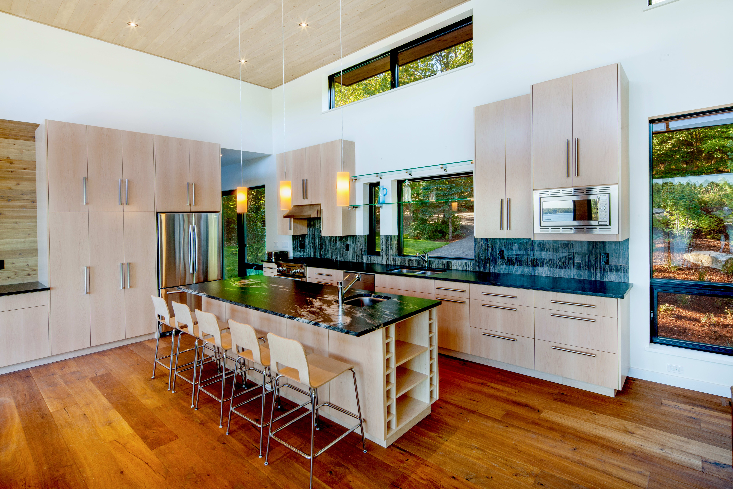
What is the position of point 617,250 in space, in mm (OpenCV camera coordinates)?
(2257, 51, 3311)

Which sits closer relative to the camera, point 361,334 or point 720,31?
point 361,334

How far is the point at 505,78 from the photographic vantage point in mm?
3918

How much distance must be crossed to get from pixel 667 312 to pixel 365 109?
4204 mm

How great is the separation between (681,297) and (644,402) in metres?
0.96

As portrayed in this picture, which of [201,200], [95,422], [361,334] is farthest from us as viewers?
[201,200]

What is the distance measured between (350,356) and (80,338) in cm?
357

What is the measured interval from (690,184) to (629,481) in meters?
2.42

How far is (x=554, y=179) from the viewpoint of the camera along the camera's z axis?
3.24 meters

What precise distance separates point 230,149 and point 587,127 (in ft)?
16.6

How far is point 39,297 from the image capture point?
3912mm

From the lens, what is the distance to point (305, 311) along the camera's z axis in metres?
2.59

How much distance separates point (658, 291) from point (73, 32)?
22.6 feet

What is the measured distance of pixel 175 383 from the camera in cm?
336

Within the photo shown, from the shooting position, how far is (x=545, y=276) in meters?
3.70

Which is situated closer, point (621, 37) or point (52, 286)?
point (621, 37)

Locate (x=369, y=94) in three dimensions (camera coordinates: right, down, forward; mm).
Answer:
(39, -2167, 5320)

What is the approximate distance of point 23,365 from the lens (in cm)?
388

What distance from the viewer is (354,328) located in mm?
2150

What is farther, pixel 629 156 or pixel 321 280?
pixel 321 280

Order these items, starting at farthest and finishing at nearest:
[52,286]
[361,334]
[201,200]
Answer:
[201,200] → [52,286] → [361,334]

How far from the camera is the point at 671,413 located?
268cm

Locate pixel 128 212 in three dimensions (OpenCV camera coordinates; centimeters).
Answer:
(-293, -39, 453)
